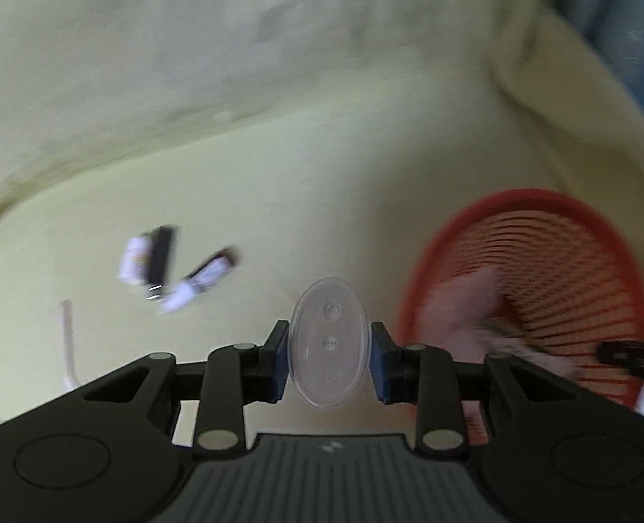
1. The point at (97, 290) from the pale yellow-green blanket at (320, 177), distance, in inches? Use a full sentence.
The direct distance between the point at (97, 290) and the pale yellow-green blanket at (320, 177) works out to 11.8 inches.
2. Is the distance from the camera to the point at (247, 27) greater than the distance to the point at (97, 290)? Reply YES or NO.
NO
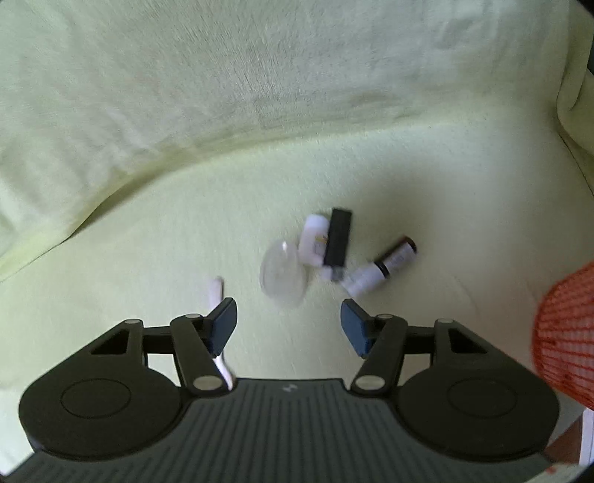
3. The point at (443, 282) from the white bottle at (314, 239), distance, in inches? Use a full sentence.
The direct distance between the point at (443, 282) and the white bottle at (314, 239) works out to 5.9 inches.
